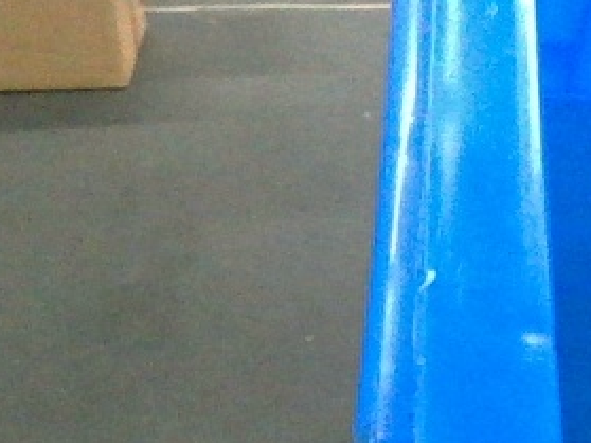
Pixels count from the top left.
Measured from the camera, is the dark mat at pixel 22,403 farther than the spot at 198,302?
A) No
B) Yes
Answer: A)
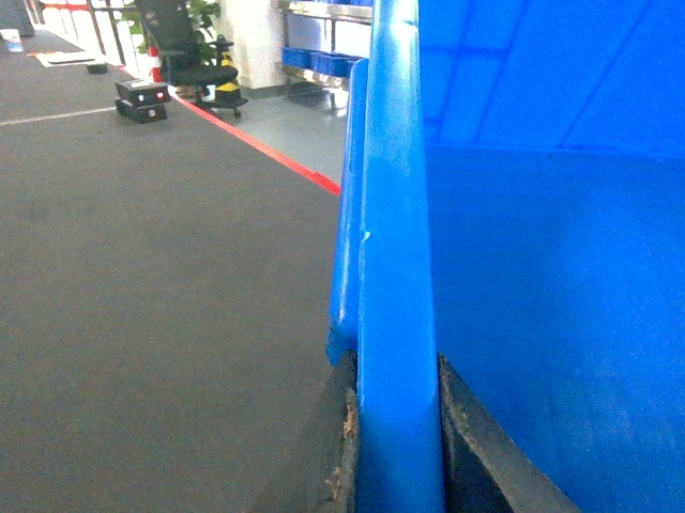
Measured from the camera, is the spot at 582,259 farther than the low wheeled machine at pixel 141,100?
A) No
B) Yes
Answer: A)
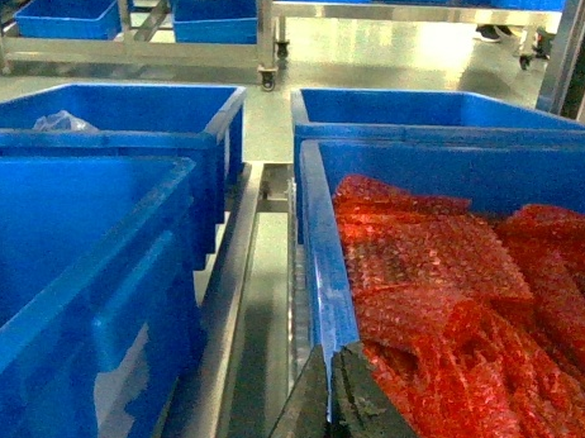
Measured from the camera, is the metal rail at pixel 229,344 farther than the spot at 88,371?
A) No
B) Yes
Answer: B)
